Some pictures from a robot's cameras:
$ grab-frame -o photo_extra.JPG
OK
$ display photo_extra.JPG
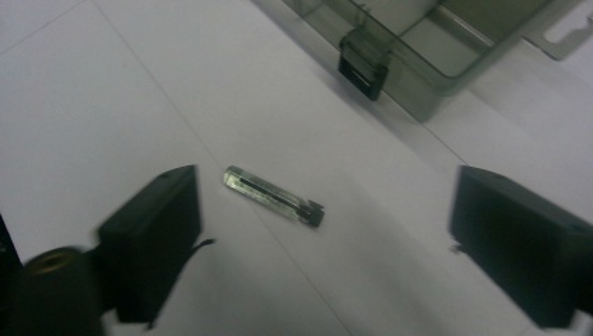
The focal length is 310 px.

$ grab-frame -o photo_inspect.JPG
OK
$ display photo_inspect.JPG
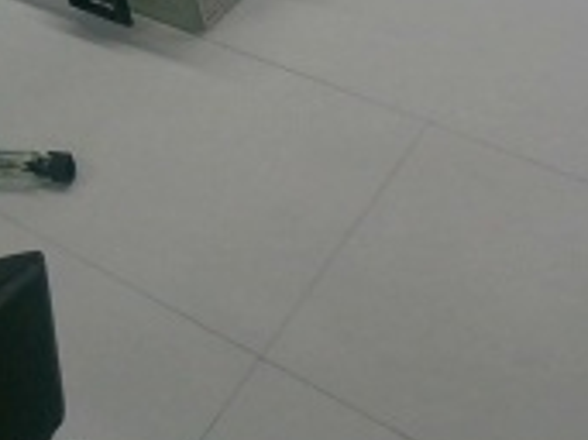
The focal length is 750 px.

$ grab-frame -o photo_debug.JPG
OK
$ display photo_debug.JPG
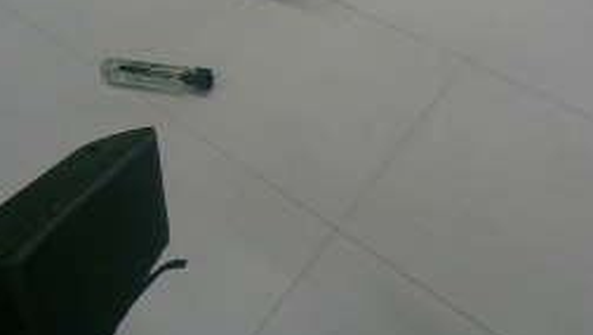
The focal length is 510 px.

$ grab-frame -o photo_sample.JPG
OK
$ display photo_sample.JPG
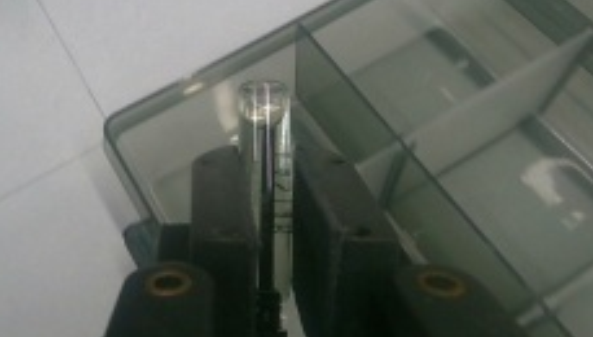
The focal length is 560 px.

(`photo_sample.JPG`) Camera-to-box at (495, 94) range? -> 0.16 m
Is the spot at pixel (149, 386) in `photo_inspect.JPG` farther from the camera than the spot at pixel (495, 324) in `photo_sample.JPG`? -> yep
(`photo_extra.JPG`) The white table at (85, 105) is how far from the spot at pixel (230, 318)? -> 0.15 m
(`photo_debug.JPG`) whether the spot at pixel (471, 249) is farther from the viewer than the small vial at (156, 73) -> nope
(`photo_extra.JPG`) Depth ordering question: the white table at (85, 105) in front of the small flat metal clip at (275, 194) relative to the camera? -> nope
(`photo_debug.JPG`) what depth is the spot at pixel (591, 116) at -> 0.19 m
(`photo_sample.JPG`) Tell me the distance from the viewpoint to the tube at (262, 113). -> 0.09 m
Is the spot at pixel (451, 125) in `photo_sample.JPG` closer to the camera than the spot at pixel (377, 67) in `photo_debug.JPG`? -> yep
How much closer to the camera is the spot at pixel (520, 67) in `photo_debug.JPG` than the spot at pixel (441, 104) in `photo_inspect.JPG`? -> 0.03 m
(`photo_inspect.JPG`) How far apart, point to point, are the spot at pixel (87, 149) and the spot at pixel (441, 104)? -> 0.12 m
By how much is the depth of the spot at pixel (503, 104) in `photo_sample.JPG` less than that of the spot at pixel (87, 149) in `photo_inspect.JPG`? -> 0.08 m
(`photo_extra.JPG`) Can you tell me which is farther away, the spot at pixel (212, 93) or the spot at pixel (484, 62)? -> the spot at pixel (212, 93)
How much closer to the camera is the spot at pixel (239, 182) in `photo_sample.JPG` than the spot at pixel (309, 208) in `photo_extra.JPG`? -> 0.05 m
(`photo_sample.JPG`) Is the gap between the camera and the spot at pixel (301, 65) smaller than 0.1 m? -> nope
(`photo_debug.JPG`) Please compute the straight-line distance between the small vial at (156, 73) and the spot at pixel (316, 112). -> 0.08 m
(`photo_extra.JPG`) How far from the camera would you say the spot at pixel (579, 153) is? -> 0.14 m
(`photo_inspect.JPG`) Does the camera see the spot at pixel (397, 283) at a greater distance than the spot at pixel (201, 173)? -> nope
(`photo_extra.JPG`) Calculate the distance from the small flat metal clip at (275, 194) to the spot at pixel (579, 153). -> 0.14 m
